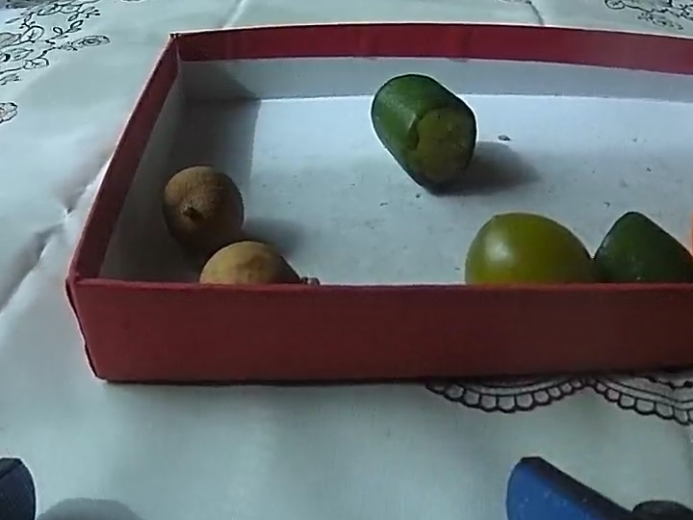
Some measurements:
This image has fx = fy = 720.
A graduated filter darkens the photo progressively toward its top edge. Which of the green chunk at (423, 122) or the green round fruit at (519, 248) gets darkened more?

The green chunk

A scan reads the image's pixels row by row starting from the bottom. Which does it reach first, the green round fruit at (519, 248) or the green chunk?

The green round fruit

